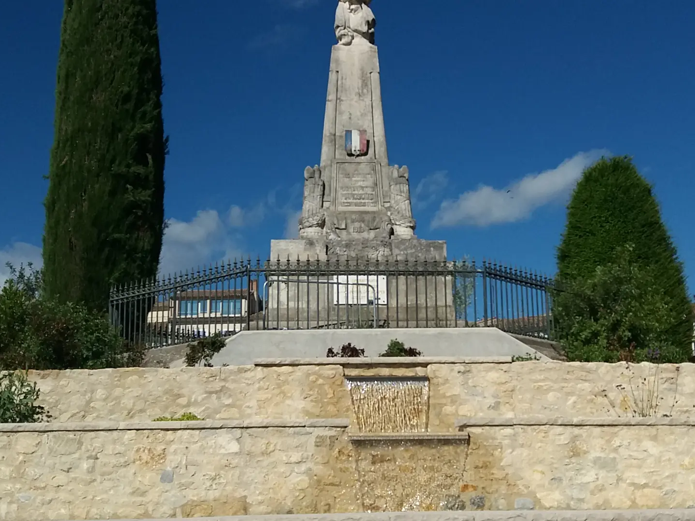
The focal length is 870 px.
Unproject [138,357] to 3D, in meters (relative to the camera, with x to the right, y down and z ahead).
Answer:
(-3.64, 1.69, 15.22)

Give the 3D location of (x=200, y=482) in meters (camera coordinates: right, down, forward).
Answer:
(-1.59, 2.40, 9.39)

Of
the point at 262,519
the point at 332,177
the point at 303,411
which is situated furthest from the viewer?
the point at 332,177

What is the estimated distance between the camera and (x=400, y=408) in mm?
11173

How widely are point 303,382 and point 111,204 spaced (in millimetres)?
10842

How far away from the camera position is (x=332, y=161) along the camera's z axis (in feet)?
62.9

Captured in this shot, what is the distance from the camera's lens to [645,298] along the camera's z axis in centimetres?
1598

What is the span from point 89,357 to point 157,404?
3.08m

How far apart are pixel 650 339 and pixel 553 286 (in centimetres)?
222

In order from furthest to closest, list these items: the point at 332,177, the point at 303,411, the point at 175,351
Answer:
the point at 332,177, the point at 175,351, the point at 303,411

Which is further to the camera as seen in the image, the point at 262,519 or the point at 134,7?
the point at 134,7

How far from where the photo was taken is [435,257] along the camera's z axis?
705 inches

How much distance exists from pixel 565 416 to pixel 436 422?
5.34 ft

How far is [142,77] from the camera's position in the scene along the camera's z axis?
22.0 meters

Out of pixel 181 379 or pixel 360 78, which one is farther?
pixel 360 78

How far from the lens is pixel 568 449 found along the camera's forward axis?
9.52m

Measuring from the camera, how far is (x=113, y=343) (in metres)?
14.8

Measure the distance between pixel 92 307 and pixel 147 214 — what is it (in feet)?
9.27

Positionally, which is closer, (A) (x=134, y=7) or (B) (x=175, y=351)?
(B) (x=175, y=351)

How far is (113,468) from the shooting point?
30.8 ft

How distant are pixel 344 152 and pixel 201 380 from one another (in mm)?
8923

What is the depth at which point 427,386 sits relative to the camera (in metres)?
11.2

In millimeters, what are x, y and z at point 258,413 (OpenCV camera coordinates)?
(-1159, 1997, 11333)
